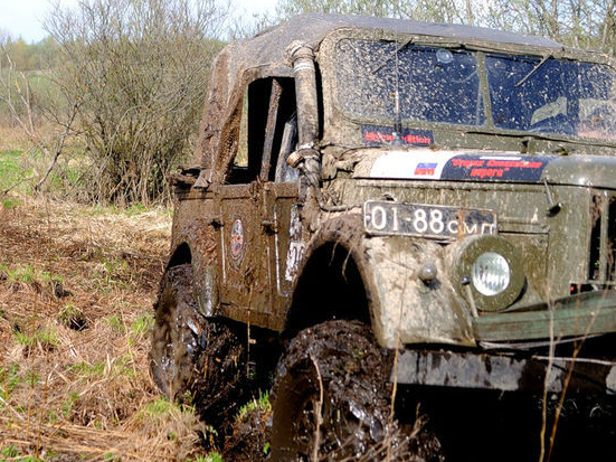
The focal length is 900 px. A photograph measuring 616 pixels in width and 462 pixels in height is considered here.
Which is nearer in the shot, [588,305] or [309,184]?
[588,305]

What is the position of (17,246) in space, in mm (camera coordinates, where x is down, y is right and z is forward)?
(192, -3632, 11044)

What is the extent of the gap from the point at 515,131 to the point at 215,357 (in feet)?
7.18

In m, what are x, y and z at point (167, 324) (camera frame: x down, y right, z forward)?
(0.64, -0.96, 6.06)

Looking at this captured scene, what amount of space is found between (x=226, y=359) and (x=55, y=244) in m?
6.58

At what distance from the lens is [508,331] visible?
3296mm

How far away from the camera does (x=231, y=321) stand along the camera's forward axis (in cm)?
559

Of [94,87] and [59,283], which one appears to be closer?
[59,283]

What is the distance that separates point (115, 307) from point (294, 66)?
439cm

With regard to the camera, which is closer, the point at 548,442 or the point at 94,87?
the point at 548,442

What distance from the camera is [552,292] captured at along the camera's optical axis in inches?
147

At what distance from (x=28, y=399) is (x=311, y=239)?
7.38 ft

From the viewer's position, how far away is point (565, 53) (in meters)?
5.38

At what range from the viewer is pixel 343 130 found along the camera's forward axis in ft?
15.3

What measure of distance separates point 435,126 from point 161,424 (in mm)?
2246

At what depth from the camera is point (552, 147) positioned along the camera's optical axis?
4.88 meters

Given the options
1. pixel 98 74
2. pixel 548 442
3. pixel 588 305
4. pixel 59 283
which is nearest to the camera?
pixel 588 305

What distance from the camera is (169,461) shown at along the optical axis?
475cm

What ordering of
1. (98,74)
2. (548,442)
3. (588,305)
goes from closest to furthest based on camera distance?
(588,305), (548,442), (98,74)

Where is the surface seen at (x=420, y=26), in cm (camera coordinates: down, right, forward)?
(-120, 66, 541)

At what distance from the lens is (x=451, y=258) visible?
3.58 m

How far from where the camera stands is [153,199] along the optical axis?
58.0 ft

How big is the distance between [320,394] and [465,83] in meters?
2.11
